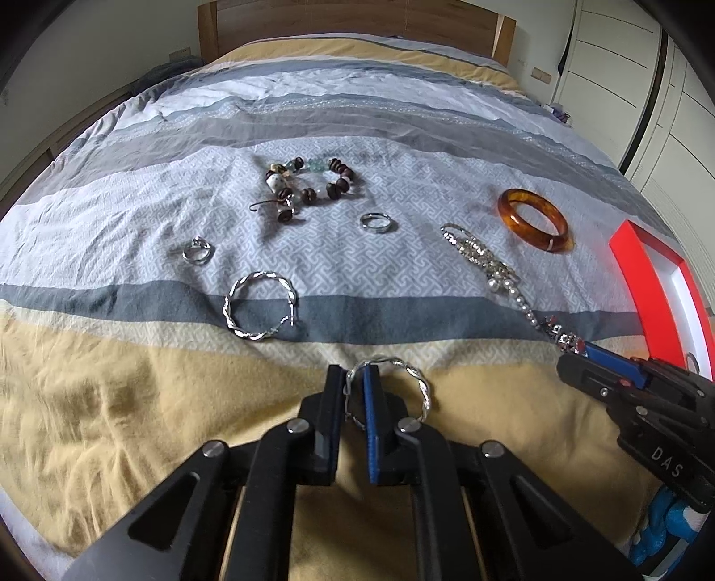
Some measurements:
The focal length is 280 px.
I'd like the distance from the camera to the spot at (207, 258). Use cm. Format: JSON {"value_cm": 14.6}
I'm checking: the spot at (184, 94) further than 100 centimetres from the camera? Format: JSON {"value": false}
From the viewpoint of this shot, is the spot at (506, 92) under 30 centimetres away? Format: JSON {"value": false}
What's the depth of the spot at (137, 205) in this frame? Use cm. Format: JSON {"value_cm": 17.5}
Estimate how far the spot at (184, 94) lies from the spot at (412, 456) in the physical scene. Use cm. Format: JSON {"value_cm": 90.2}
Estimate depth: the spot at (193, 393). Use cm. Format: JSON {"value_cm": 10.2}
